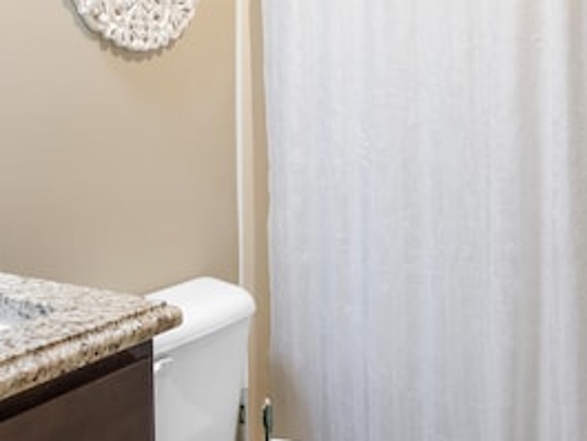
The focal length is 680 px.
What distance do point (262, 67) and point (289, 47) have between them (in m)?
0.13

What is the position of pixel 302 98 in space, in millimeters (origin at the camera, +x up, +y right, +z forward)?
(346, 27, 1885)

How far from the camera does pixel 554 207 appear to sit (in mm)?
1552

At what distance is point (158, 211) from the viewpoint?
1.70 metres

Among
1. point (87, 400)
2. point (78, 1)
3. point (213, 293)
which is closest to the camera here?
point (87, 400)

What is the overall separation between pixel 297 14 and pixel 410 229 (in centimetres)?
67

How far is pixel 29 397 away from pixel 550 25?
130cm

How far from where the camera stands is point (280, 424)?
2114 millimetres

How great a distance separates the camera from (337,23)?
1798 millimetres

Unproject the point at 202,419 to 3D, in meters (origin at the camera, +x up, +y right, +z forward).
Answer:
(-0.42, -0.19, 1.54)

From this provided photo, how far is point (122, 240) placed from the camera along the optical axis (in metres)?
1.61

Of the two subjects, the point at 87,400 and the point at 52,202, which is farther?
the point at 52,202

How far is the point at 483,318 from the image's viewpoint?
5.62 ft

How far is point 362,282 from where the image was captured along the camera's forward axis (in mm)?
1879

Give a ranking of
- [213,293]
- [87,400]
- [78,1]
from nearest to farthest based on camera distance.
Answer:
[87,400] → [78,1] → [213,293]

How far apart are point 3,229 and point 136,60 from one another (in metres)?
0.49

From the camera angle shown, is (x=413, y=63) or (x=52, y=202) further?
(x=413, y=63)

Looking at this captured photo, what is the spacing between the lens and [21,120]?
135cm

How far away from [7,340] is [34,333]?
1.2 inches

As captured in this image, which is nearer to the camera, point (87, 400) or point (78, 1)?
point (87, 400)

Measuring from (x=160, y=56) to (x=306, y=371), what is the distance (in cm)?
98

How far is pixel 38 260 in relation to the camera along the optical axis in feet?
4.65

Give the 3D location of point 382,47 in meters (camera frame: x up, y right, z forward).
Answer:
(0.46, 0.23, 1.74)
